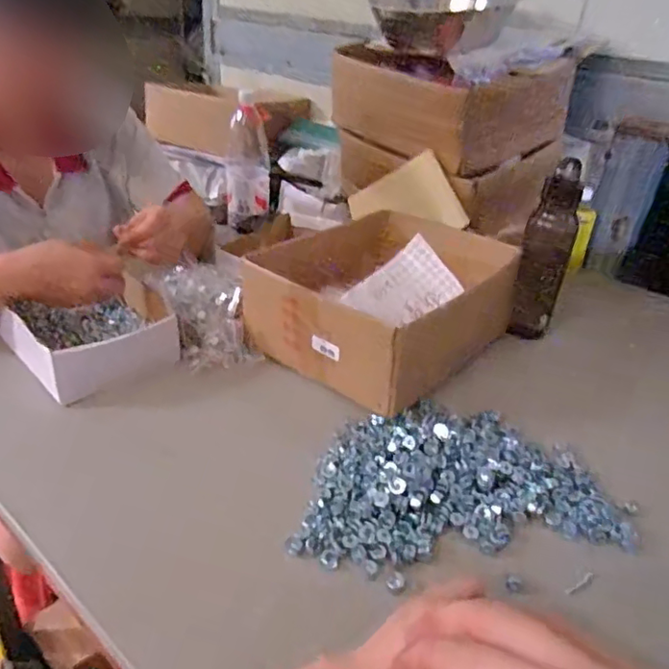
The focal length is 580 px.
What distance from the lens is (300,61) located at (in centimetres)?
136.9

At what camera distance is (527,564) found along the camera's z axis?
0.495m

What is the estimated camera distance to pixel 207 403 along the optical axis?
75.0 cm

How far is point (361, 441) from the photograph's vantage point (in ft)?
1.962

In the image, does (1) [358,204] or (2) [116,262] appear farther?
(1) [358,204]

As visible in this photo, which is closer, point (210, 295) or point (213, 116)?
point (210, 295)

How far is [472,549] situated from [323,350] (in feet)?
0.858

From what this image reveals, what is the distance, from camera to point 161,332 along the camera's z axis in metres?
0.682

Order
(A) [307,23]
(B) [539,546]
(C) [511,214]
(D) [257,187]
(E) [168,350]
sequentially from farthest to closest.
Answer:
(A) [307,23] > (D) [257,187] > (C) [511,214] > (E) [168,350] > (B) [539,546]

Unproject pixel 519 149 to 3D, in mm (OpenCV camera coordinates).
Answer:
(274, -274, 856)

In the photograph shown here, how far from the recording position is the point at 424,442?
0.586 m

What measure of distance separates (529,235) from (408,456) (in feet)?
1.280

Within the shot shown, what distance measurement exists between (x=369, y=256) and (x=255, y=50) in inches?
32.88

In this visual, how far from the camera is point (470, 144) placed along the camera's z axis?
81.2 centimetres

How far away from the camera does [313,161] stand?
1.226 metres

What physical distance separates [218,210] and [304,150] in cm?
22.5

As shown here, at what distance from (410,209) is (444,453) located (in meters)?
0.466

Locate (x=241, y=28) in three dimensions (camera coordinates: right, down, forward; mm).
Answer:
(-233, -768, 1447)

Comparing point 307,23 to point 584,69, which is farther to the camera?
point 307,23

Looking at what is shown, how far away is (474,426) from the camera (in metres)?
0.639

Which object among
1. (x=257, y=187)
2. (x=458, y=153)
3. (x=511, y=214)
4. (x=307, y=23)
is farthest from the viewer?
(x=307, y=23)

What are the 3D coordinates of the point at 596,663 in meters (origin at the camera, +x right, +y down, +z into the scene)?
(0.083, 0.104, 0.182)

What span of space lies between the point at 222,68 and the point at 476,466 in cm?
125.5
